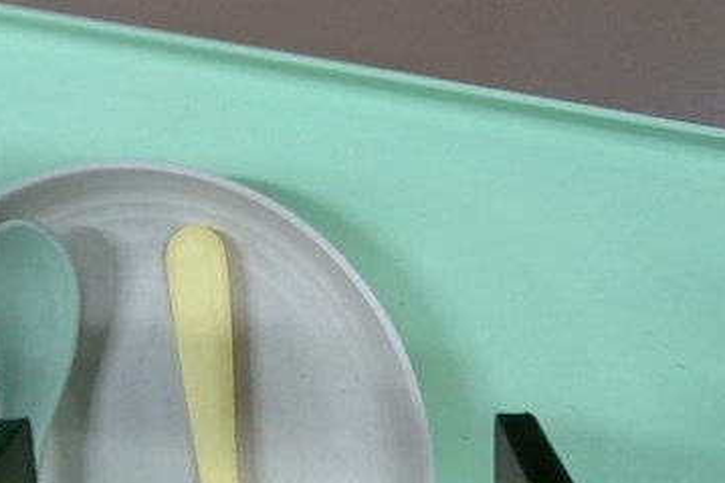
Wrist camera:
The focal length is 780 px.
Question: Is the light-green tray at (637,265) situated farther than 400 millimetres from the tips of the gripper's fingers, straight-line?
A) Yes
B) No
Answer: B)

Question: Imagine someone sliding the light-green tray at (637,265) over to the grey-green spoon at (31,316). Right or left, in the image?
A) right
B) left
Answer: B)

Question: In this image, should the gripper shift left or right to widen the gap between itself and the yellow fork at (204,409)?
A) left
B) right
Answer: B)

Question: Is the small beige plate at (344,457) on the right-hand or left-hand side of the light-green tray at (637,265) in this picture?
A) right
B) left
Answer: B)

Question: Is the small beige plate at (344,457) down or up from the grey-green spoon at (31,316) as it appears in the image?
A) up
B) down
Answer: B)

